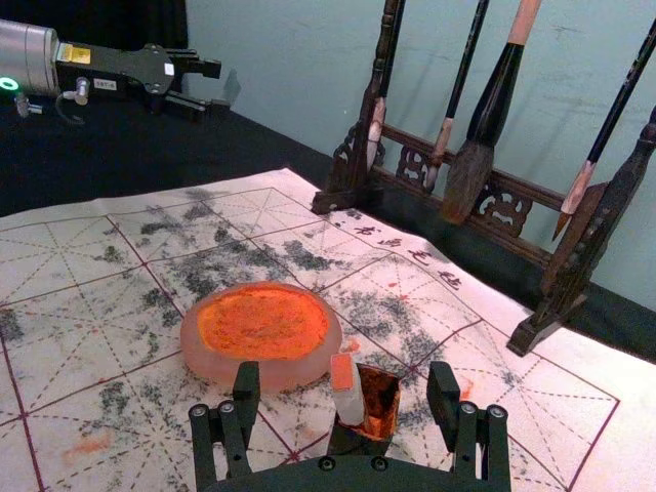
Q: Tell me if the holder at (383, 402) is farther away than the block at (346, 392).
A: Yes
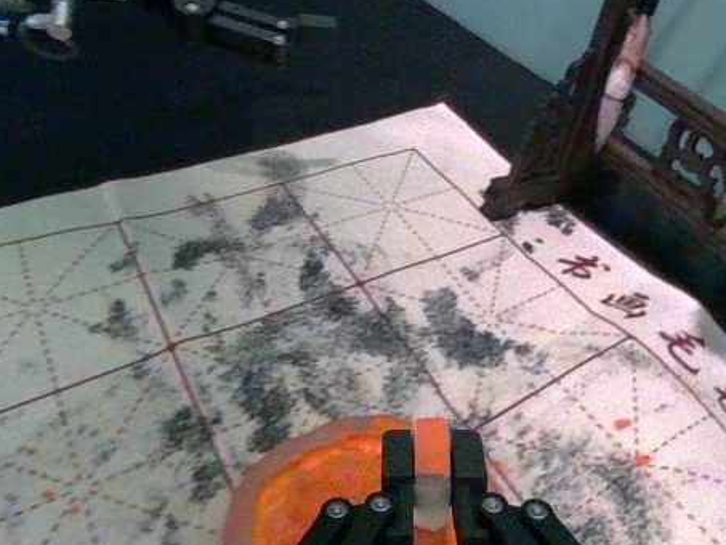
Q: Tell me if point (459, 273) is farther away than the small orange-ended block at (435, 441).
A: Yes
